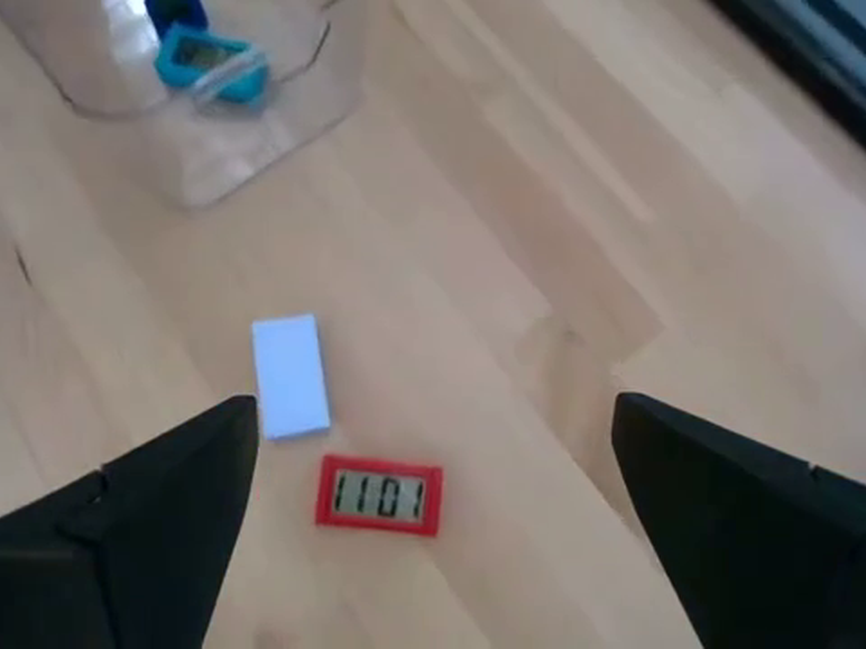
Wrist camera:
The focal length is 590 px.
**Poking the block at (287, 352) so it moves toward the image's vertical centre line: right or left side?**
left

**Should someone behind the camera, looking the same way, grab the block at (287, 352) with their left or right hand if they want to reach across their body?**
right

